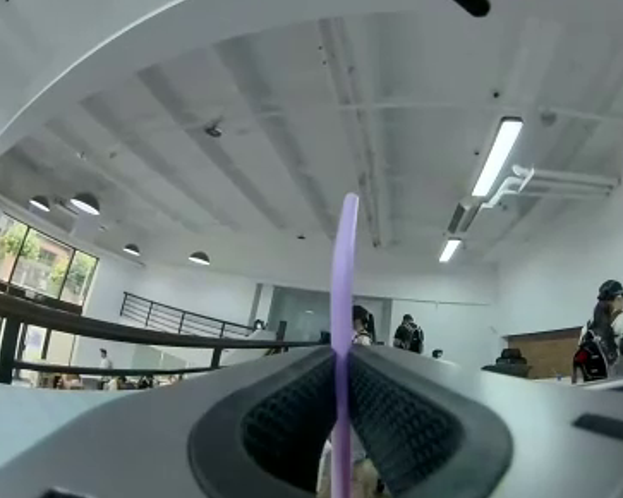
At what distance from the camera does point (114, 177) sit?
5058mm

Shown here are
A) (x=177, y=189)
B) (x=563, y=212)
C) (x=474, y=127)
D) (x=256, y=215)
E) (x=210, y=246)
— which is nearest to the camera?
(x=474, y=127)

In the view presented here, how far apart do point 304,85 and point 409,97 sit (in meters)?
1.15

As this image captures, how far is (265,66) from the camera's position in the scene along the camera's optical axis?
7.811 ft

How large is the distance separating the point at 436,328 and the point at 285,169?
4763 millimetres

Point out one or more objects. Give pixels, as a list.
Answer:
- straw (344, 340)

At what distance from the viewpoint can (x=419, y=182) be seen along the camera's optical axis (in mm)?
3580

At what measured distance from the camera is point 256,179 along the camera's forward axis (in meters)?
4.84

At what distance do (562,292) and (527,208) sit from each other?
4.878 feet

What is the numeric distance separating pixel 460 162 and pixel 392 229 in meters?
2.50

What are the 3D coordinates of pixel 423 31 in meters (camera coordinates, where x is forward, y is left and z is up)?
(1.567, -0.874, 1.773)

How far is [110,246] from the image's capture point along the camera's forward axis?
7251 mm

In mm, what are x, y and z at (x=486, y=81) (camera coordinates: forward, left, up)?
(1789, -1608, 1555)

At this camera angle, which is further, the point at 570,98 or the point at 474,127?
the point at 474,127

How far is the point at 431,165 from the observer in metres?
3.16

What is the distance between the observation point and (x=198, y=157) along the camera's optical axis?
14.193 feet

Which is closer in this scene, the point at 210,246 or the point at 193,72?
the point at 193,72

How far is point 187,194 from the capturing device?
5.53 meters
